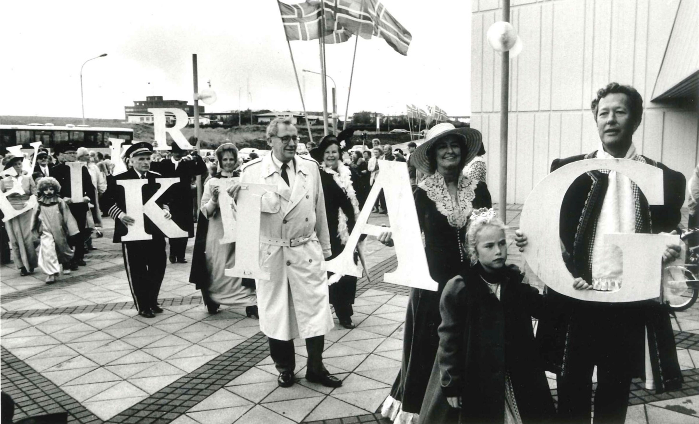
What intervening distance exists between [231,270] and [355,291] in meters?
2.55

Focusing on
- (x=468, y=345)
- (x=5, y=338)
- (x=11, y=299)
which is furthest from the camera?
(x=11, y=299)

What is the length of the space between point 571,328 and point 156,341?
13.9 feet

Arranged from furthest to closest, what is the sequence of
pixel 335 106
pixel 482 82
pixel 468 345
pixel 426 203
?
pixel 482 82 > pixel 335 106 > pixel 426 203 > pixel 468 345

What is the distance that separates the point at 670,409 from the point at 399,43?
6.79 metres

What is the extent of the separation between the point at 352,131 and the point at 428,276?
368 centimetres

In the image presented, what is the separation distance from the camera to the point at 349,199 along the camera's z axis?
5.79 meters

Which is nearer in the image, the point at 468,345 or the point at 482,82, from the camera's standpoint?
the point at 468,345

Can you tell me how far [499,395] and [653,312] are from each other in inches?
33.5

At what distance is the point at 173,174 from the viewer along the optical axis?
9.89 metres

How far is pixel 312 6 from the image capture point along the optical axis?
8.03m

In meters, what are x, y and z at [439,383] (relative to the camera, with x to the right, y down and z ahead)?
(0.46, 0.89, 2.83)

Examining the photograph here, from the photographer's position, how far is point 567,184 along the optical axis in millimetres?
2676

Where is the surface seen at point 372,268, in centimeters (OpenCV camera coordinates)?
(38, 93, 905)

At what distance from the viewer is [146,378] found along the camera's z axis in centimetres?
455

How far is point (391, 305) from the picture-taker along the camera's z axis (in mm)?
6582

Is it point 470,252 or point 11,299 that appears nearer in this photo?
point 470,252

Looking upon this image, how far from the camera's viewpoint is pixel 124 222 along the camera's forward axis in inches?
229

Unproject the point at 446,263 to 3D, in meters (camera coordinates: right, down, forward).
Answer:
(0.58, 0.31, 3.26)

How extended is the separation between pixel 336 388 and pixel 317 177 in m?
1.67

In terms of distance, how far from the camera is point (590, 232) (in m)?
2.73

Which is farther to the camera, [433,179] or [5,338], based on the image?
[5,338]

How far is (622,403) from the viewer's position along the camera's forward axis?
2686 millimetres
